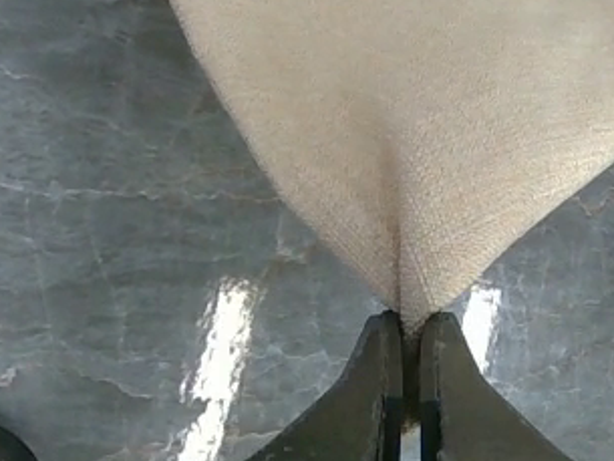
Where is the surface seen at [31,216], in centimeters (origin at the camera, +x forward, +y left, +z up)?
(23.8, 7.8, 0.4)

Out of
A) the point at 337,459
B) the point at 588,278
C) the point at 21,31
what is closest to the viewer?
the point at 337,459

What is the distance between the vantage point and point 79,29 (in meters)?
0.239

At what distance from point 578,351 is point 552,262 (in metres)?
0.042

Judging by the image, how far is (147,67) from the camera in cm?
24.7

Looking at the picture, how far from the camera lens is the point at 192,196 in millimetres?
255

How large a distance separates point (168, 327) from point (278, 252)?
4.3 centimetres

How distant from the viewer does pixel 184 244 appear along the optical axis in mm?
256

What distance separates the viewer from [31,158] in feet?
0.777

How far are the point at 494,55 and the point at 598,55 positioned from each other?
39mm

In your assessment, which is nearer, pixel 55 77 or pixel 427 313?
pixel 427 313

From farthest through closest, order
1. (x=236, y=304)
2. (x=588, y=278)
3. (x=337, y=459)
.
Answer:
(x=588, y=278) → (x=236, y=304) → (x=337, y=459)

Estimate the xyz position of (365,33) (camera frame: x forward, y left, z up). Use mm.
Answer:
(247, -19, 62)

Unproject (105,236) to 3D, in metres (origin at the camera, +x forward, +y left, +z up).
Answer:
(0.247, 0.059, -0.002)

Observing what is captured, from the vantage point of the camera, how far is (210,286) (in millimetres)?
260

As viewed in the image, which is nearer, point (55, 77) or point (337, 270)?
point (55, 77)

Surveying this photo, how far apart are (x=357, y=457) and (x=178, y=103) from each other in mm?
186

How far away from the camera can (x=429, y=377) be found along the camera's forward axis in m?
0.106

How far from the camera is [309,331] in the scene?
27.5cm

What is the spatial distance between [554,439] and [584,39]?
16.8 centimetres

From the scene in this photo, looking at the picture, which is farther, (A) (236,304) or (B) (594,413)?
(B) (594,413)

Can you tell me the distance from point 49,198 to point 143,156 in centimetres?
2.9

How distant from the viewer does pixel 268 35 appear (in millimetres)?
242
